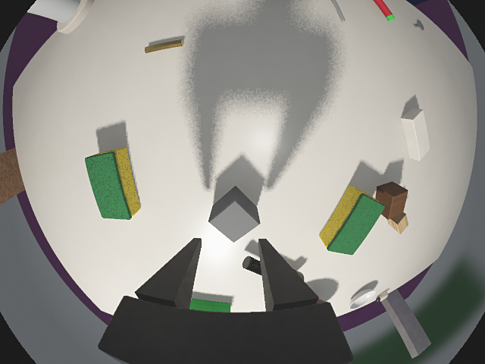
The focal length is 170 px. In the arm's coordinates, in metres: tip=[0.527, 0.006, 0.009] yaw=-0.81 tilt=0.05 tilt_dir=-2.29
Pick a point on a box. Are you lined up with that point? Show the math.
Box: at (415, 133)
Spot straight below the gripper: (229, 237)
Offset right in the image ≈ 0.271 m
Offset up in the image ≈ 0.135 m
Image right, in the arm's axes = (cos(yaw), sin(yaw)) = (cos(-0.81), sin(-0.81)) = (0.689, -0.724)
Image up, in the arm's axes = (-sin(yaw), cos(yaw)) = (0.724, 0.689)
Move = offset right × image right + offset up × image up = 0.271 × (0.689, -0.724) + 0.135 × (0.724, 0.689) = (0.284, -0.103) m
New position = tip + move = (0.527, 0.006) + (0.284, -0.103) = (0.811, -0.097) m
Length of the move = √(0.284² + (-0.103)²) = 0.302 m
Lined up (within 0.02 m)? 0.302 ≥ 0.02, so no
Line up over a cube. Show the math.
Cube: at (392, 199)
Spot straight below the gripper: (229, 237)
Offset right in the image ≈ 0.222 m
Offset up in the image ≈ 0.039 m
Image right, in the arm's axes = (cos(yaw), sin(yaw)) = (cos(-0.81), sin(-0.81)) = (0.689, -0.724)
Image up, in the arm's axes = (-sin(yaw), cos(yaw)) = (0.724, 0.689)
Move = offset right × image right + offset up × image up = 0.222 × (0.689, -0.724) + 0.039 × (0.724, 0.689) = (0.181, -0.134) m
New position = tip + move = (0.527, 0.006) + (0.181, -0.134) = (0.708, -0.128) m
Length of the move = √(0.181² + (-0.134)²) = 0.225 m
Lined up to begin with (within 0.02 m)? 0.225 ≥ 0.02, so no
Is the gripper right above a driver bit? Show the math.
Driver bit: at (164, 45)
Spot straight below the gripper: (229, 237)
Offset right in the image ≈ -0.074 m
Offset up in the image ≈ 0.215 m
Image right, in the arm's axes = (cos(yaw), sin(yaw)) = (cos(-0.81), sin(-0.81)) = (0.689, -0.724)
Image up, in the arm's axes = (-sin(yaw), cos(yaw)) = (0.724, 0.689)
Move = offset right × image right + offset up × image up = -0.074 × (0.689, -0.724) + 0.215 × (0.724, 0.689) = (0.105, 0.202) m
New position = tip + move = (0.527, 0.006) + (0.105, 0.202) = (0.632, 0.208) m
Length of the move = √(0.105² + 0.202²) = 0.228 m
Lined up (within 0.02 m)? 0.228 ≥ 0.02, so no
